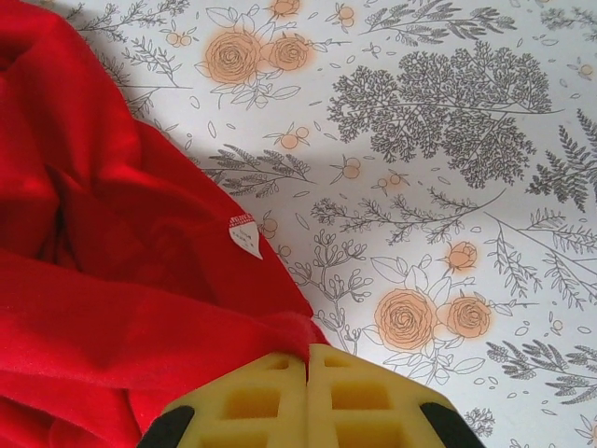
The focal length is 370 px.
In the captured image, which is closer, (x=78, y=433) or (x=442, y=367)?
(x=78, y=433)

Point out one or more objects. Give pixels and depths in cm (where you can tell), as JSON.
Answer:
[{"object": "small white label", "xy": [245, 232], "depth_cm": 21.8}, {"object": "red cloth", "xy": [140, 289]}]

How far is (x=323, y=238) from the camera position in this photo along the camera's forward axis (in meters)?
0.24

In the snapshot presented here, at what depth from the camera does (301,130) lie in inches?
10.03

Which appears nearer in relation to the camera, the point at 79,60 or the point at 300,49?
the point at 79,60

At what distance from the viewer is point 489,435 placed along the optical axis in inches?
8.79

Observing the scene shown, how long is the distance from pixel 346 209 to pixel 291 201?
0.04 m

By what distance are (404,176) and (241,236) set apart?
0.386ft

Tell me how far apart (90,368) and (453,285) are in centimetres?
20.7

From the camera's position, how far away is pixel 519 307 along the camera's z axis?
234mm

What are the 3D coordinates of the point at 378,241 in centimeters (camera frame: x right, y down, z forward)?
(5.1, 1.2, 24.2)

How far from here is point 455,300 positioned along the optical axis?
0.24 metres

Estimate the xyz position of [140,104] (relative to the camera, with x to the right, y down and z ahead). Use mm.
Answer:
(-116, -86, 261)

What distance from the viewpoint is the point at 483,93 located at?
0.835 feet

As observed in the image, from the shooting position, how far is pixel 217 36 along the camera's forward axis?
26.7 centimetres

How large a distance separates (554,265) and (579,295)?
0.079 ft

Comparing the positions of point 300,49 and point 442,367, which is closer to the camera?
point 442,367

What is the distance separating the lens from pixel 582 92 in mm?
252
